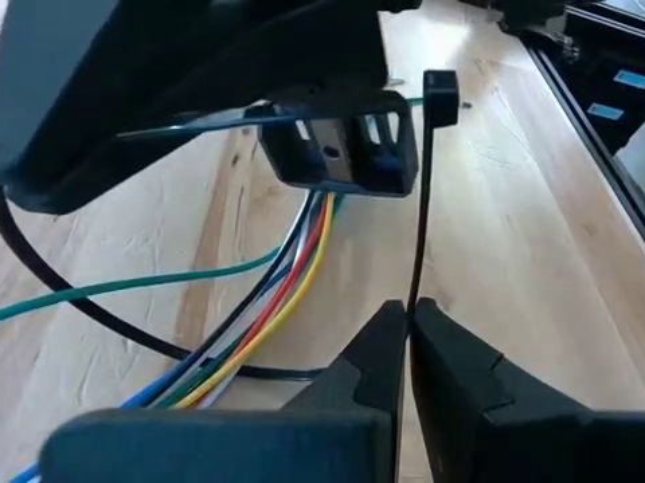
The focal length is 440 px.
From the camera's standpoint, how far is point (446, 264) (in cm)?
18.9

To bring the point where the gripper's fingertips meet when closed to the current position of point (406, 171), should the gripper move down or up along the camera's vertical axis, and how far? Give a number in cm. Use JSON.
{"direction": "up", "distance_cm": 4.4}

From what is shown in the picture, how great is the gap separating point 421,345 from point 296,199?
120mm

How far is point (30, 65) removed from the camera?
8.1cm

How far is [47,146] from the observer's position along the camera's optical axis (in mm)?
76

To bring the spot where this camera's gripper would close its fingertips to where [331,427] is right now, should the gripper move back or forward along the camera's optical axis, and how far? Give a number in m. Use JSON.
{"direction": "back", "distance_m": 0.073}

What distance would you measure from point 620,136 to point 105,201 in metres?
0.558

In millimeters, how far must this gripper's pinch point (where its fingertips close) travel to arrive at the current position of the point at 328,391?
49

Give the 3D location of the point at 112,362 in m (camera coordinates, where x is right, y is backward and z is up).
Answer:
(-0.062, -0.135, -0.036)

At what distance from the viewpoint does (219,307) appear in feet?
0.504

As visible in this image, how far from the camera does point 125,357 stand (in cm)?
13.7

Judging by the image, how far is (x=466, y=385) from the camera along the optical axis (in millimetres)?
62

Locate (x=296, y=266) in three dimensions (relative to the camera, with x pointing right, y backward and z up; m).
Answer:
(-0.010, -0.168, -0.010)

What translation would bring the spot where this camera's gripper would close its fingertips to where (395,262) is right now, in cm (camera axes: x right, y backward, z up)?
(1.1, -7.7, 1.1)

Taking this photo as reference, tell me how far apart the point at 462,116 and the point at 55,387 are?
25.0cm

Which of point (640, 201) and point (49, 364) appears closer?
point (49, 364)

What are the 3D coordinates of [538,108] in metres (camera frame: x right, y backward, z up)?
(0.158, -0.305, 0.098)

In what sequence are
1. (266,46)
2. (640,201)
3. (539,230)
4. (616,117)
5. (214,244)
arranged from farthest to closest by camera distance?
(616,117) → (640,201) → (539,230) → (214,244) → (266,46)

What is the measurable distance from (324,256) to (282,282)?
23 mm

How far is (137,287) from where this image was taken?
0.500 feet

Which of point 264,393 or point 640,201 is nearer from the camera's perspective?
point 264,393

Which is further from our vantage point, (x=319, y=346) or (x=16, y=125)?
(x=319, y=346)

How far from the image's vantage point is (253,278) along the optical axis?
0.164 metres

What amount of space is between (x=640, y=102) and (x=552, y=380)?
1.509ft

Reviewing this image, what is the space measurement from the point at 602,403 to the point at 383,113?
14.0 centimetres

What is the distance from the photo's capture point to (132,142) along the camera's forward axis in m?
0.087

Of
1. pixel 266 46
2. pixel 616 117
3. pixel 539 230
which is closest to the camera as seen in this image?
pixel 266 46
